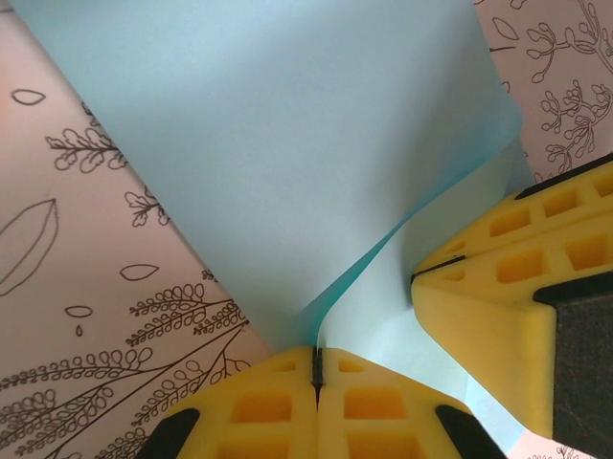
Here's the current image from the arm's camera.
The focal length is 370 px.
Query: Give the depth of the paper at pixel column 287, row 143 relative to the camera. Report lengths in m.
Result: 0.09 m.
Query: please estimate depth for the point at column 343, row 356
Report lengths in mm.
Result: 83 mm.
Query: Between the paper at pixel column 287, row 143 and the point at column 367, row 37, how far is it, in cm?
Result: 3 cm.
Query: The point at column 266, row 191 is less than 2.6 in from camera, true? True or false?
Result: False.
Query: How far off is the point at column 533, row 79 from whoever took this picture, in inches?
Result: 5 in.
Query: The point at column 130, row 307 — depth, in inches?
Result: 3 in.
